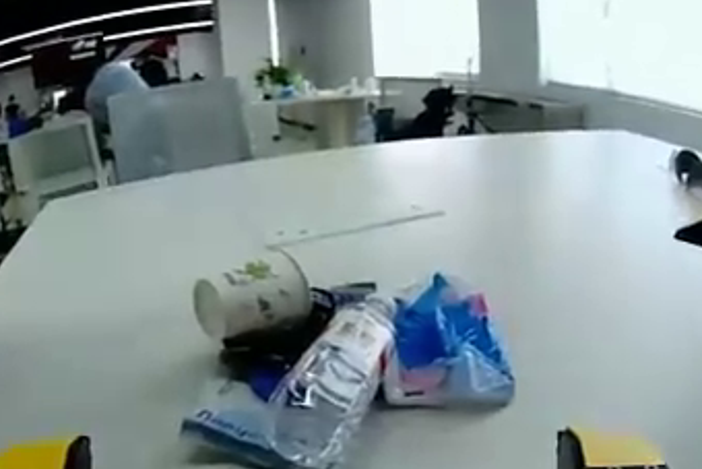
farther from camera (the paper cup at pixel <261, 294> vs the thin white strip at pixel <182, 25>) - The thin white strip
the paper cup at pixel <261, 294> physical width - 0.05 metres
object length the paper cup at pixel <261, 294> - 0.10 metres
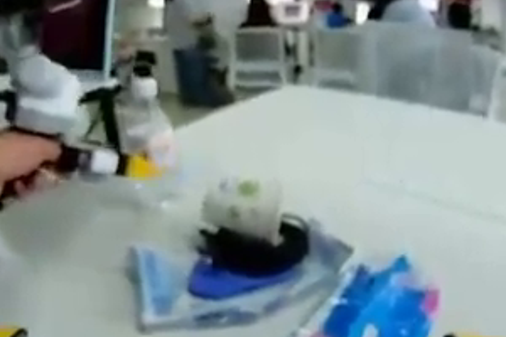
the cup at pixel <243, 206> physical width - 0.06 metres
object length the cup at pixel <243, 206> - 0.08 metres
